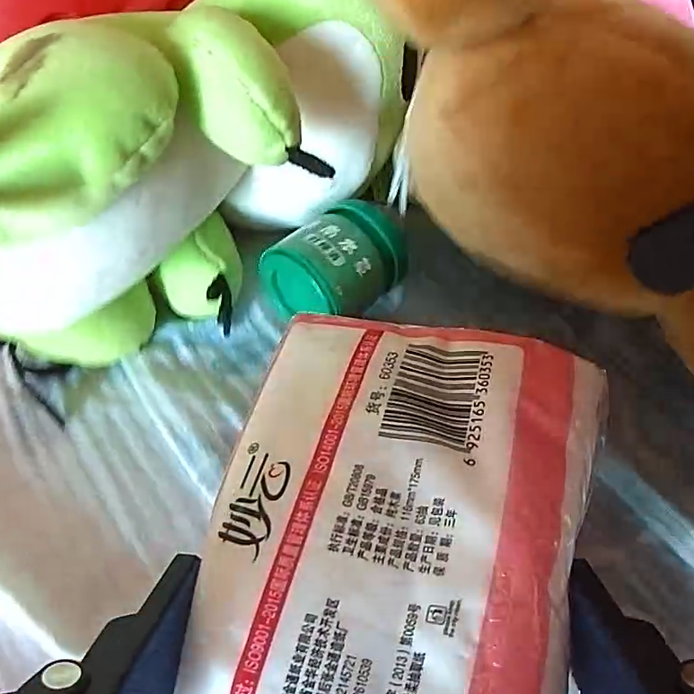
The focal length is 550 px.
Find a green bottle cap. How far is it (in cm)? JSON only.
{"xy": [334, 261], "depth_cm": 17.5}
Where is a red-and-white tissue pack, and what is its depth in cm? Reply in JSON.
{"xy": [406, 566], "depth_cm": 9.9}
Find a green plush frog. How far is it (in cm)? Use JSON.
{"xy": [109, 171], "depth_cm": 12.6}
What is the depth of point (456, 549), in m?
0.099
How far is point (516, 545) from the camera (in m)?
0.098
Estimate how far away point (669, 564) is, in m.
0.153
